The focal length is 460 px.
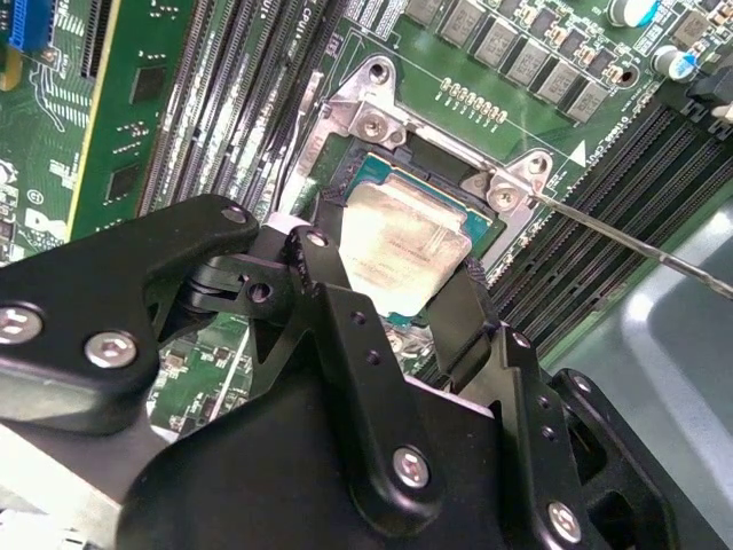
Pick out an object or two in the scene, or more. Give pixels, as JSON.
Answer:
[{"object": "thin wire locking lever", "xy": [619, 235]}]

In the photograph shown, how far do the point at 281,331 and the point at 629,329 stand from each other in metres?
0.13

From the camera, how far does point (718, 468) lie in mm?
121

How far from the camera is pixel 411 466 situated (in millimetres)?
62

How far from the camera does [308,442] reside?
66 mm

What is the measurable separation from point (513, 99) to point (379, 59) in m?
0.04

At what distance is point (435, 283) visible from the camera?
0.15 m

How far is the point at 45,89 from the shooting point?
13.0cm

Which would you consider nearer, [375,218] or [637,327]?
[375,218]

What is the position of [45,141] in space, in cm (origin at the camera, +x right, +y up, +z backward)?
(-9.9, 4.1, -13.9)

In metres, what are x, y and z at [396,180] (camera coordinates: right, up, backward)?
(0.010, 0.028, -0.138)

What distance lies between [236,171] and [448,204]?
67mm

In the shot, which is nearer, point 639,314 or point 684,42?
point 684,42

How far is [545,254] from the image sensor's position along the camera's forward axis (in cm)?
15.6

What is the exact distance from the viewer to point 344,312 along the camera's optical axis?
0.08 meters

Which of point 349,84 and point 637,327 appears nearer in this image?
point 349,84

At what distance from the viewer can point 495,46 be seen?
116 millimetres

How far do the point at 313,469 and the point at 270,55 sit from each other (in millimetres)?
107
